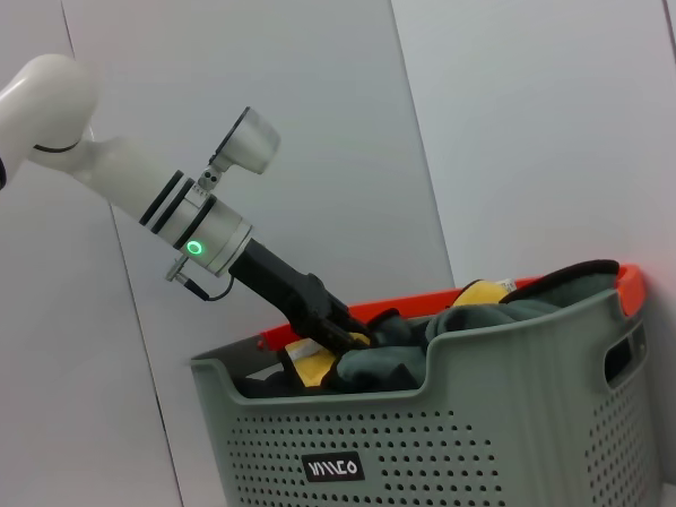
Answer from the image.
Query: How far into the scene is the box at (483, 443), counting from the camera? Reply in plain English.
Result: About 43.6 centimeters.
Query: Given 100 centimeters, is the towel at (308, 360) nearer the camera than that? True or false?
Result: true
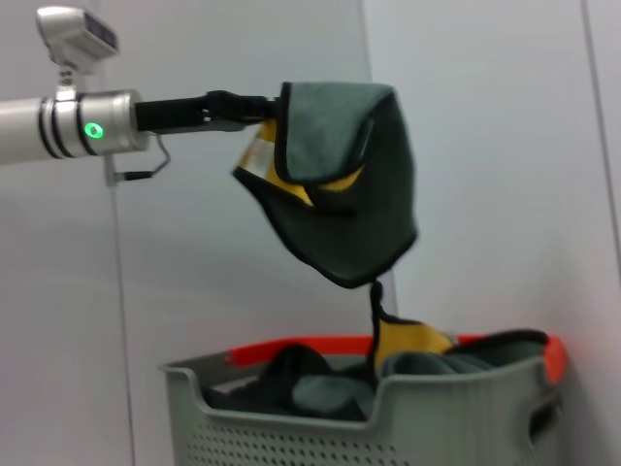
Query: How far into the scene is the storage box at (388, 426), counting from the camera? Reply in plain English.
Result: About 43.3 centimeters.
Query: Given 40 centimeters, is the point at (78, 202) nearer the camera than that? True or false?
Result: false
